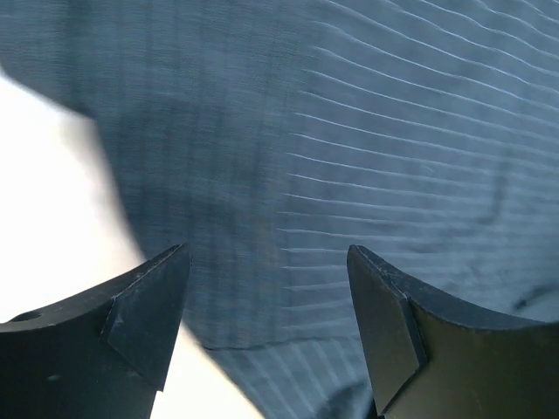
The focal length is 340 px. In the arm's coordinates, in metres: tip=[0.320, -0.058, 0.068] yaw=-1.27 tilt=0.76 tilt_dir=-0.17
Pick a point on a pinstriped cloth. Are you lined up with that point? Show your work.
Pinstriped cloth: at (280, 133)
Where the gripper would land if it went straight down: (240, 227)
Error right in the picture ≈ 0.025 m
Error up in the picture ≈ 0.050 m
Picture right, in the arm's axes = (cos(yaw), sin(yaw)) = (cos(-1.27), sin(-1.27)) = (0.296, -0.955)
Picture up, in the arm's axes = (-sin(yaw), cos(yaw)) = (0.955, 0.296)
Move = error right * picture right + error up * picture up = 0.025 * (0.296, -0.955) + 0.050 * (0.955, 0.296) = (0.055, -0.009) m
New position = tip + move = (0.320, -0.058) + (0.055, -0.009) = (0.375, -0.067) m
Length of the move = sqrt(0.055^2 + (-0.009)^2) = 0.056 m
Lined up (within 0.02 m)? 0.056 >= 0.02, so no
